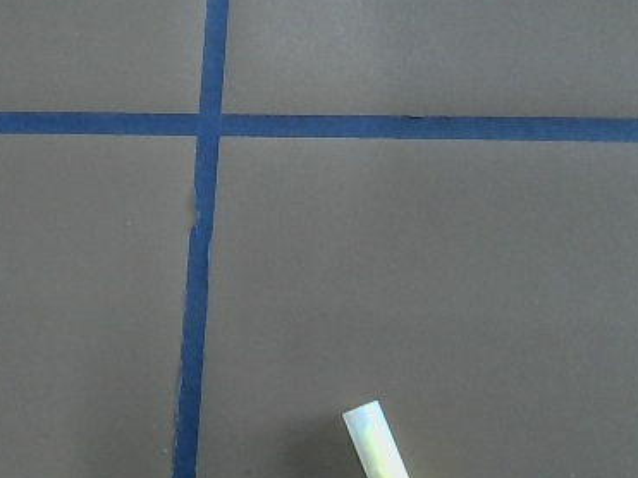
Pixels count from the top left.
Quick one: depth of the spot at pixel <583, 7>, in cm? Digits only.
34.8
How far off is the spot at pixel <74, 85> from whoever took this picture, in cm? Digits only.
36.3
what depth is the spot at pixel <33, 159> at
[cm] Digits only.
35.9
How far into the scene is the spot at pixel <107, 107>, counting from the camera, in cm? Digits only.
36.0
